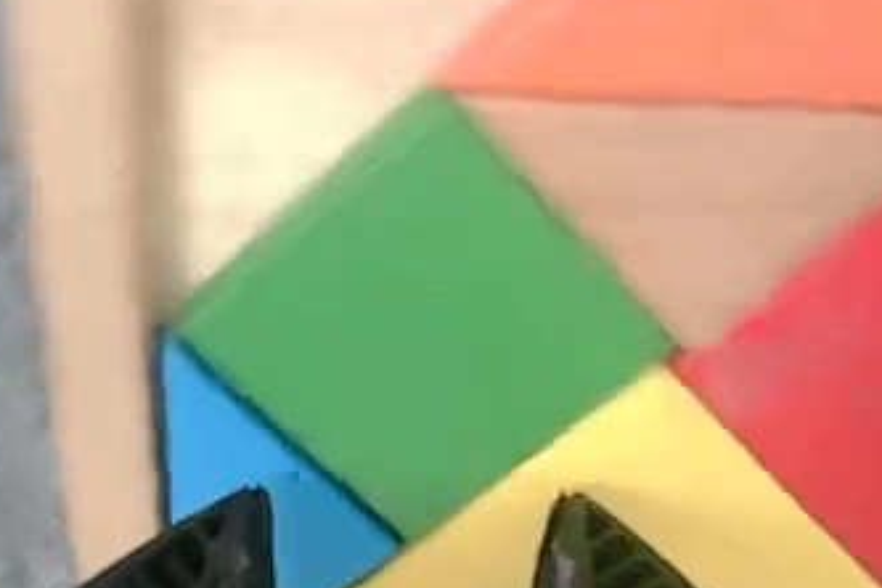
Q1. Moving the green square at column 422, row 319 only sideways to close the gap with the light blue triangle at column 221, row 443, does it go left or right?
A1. Left.

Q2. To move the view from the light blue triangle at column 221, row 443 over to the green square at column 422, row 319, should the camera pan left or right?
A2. Right.

